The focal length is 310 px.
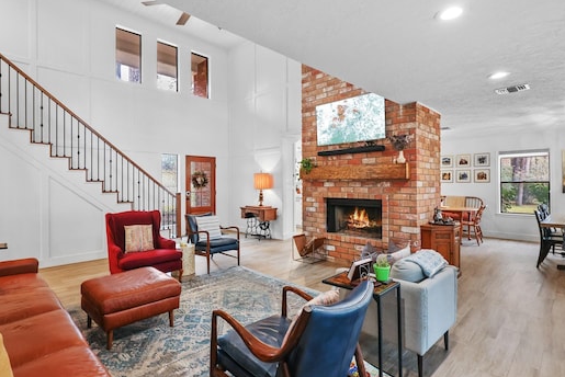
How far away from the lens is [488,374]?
2328mm

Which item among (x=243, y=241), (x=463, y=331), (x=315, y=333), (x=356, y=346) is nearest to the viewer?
(x=315, y=333)

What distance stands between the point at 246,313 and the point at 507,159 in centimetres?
761

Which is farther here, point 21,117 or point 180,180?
point 180,180

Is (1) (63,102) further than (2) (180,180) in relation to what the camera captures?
No

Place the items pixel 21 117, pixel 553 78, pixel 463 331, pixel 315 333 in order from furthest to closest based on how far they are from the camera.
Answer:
pixel 21 117, pixel 553 78, pixel 463 331, pixel 315 333

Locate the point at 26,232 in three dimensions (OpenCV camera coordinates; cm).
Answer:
(-407, 71, 469)

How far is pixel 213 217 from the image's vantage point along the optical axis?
5230 mm

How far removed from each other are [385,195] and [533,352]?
102 inches

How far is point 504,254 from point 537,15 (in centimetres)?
501

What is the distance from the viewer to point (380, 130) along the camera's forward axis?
15.9 ft

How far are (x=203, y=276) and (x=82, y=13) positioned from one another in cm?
597

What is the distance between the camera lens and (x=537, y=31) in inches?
104

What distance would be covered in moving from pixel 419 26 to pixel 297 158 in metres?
5.83

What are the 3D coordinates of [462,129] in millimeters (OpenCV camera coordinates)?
(3957, -1292, 7220)

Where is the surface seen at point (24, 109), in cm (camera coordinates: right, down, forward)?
(-469, -144, 539)

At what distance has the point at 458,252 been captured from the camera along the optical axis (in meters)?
4.77

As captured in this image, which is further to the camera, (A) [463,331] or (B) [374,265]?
(A) [463,331]

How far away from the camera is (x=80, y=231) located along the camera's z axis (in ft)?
17.2

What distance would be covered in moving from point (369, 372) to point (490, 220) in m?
7.35

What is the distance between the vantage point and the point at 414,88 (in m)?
3.96

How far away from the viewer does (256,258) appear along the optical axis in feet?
18.4

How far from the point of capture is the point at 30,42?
5535 millimetres
